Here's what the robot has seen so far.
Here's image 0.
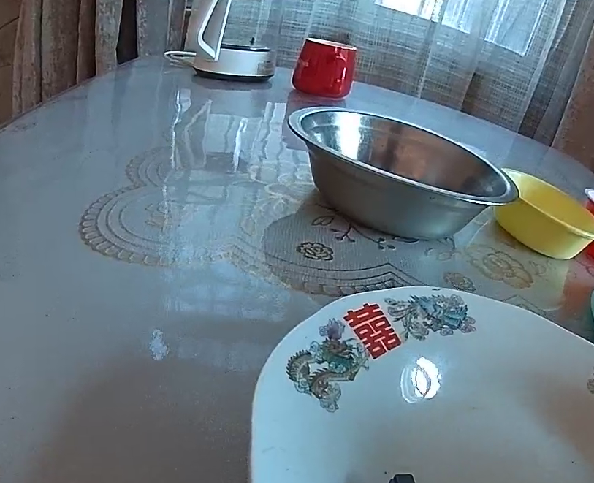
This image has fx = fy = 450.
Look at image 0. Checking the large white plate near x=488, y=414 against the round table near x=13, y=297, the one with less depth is the large white plate.
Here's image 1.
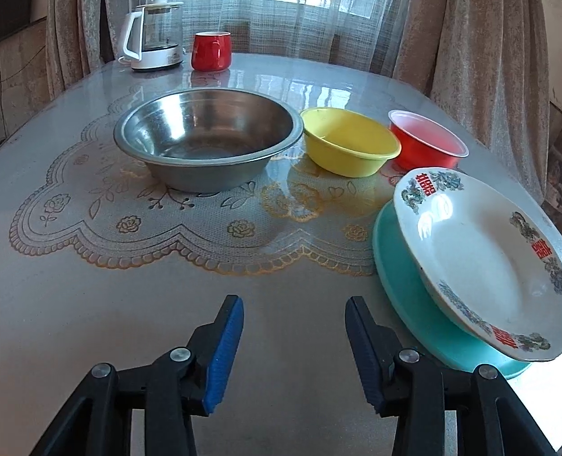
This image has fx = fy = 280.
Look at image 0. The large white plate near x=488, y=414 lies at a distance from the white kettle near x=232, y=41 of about 68.2cm.
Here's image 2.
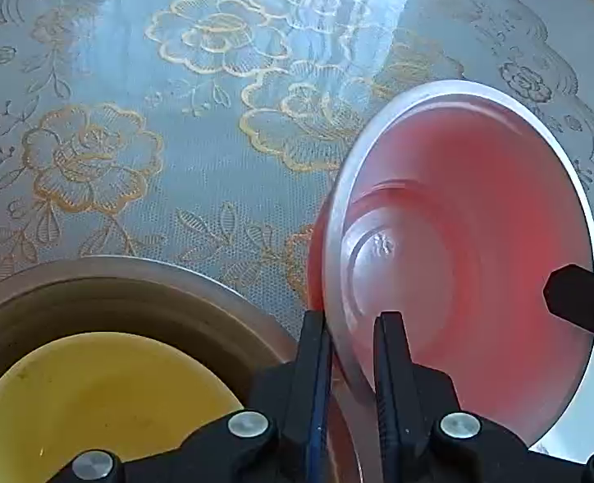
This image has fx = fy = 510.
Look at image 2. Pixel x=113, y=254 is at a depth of 26.1cm.
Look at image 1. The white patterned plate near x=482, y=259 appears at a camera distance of 19.7cm.
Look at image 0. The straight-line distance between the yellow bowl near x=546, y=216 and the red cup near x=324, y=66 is 43.5cm.
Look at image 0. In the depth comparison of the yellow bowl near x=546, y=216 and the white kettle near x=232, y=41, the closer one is the yellow bowl.
